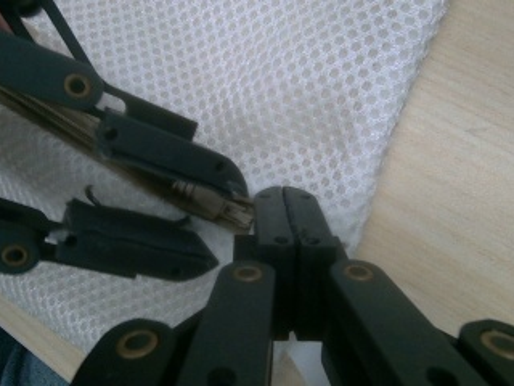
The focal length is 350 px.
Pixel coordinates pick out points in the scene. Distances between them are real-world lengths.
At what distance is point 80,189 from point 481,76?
139 mm

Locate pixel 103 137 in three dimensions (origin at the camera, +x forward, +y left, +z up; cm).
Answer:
(8.6, 3.8, 1.4)

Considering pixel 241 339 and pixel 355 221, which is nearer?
pixel 241 339

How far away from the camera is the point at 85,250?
88 millimetres

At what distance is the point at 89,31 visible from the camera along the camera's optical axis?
0.431 ft

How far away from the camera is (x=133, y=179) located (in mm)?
123

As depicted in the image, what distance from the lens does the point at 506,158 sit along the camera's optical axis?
104mm

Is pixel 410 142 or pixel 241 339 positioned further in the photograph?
pixel 410 142

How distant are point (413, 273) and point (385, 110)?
5.1cm

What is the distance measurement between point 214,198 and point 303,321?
55mm

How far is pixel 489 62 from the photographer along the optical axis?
105 mm

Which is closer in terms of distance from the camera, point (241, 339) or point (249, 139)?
point (241, 339)

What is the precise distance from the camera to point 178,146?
0.09 metres

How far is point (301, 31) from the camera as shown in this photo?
115mm

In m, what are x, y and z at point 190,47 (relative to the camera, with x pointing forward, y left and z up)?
(0.124, 0.024, 0.052)

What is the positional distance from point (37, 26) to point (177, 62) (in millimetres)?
60

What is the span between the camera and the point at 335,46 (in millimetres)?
111

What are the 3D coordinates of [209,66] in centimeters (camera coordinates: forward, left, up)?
(12.3, 1.7, 4.5)

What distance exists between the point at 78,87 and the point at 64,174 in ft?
0.19

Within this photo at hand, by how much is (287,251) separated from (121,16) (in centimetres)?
11.2

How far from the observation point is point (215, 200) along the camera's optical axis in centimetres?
11.6
